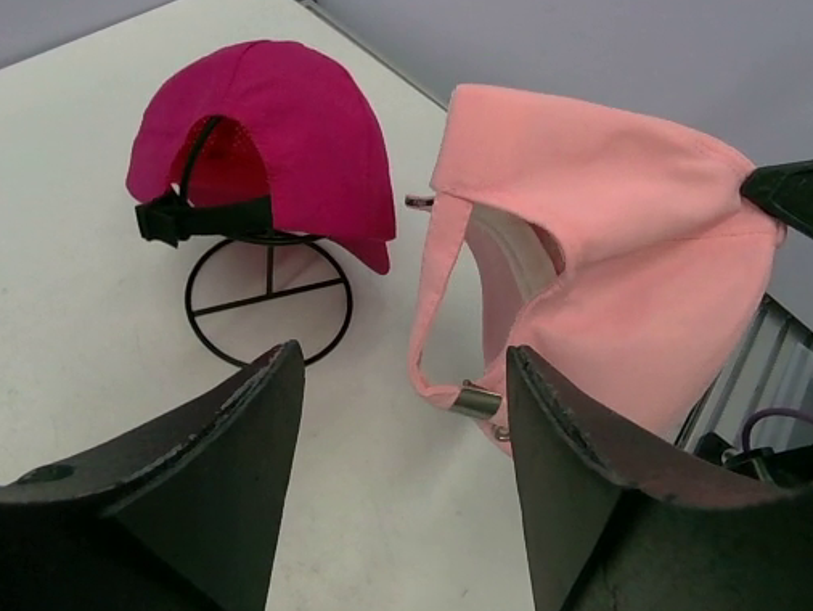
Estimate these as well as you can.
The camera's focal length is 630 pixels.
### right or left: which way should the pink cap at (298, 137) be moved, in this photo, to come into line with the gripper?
right

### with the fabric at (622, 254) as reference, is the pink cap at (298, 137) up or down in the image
up

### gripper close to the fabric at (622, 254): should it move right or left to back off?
left

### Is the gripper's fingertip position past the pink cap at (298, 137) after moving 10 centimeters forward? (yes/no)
no

